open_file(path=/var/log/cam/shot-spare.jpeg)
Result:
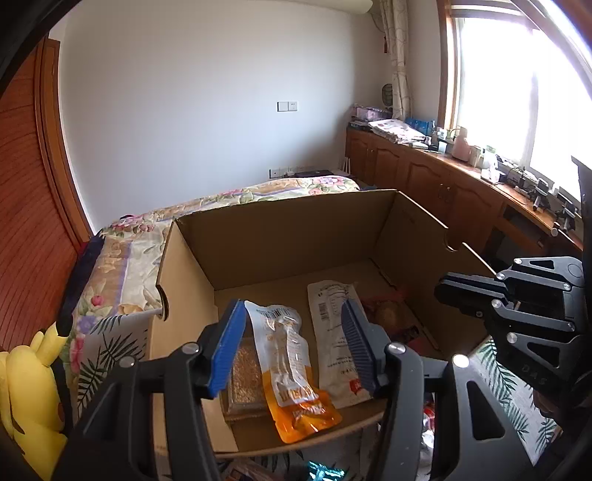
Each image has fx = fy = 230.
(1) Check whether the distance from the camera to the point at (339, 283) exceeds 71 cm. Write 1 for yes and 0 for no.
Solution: 0
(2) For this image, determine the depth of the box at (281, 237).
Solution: 28.5 cm
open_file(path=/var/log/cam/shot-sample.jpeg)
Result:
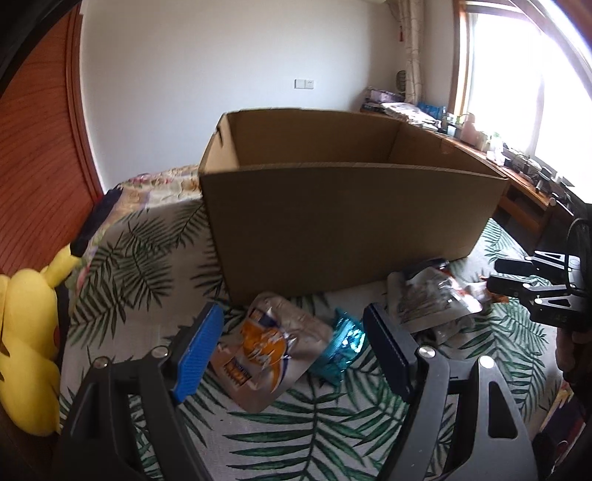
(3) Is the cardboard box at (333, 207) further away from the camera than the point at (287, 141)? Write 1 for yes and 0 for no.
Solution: 0
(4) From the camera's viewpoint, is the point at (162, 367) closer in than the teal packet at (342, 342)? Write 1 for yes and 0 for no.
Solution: 1
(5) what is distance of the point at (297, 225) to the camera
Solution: 13.7 cm
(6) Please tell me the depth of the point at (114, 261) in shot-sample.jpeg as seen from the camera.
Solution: 21.4 cm
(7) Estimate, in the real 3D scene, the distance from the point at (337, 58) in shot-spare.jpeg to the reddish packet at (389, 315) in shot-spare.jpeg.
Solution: 209.3 cm
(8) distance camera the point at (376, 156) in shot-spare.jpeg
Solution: 164.2 cm
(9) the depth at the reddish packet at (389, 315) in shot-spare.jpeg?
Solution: 24.7 cm
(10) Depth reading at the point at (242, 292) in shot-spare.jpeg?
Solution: 30.4 cm
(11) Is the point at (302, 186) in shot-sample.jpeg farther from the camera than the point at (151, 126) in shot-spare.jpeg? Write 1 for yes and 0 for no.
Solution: 0
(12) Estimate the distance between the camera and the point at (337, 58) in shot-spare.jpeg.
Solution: 144.3 cm
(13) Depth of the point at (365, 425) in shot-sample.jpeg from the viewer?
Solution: 11.1 cm
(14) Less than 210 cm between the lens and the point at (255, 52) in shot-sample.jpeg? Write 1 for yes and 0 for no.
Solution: 1
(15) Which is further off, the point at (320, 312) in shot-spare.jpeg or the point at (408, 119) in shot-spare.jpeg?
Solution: The point at (408, 119) in shot-spare.jpeg
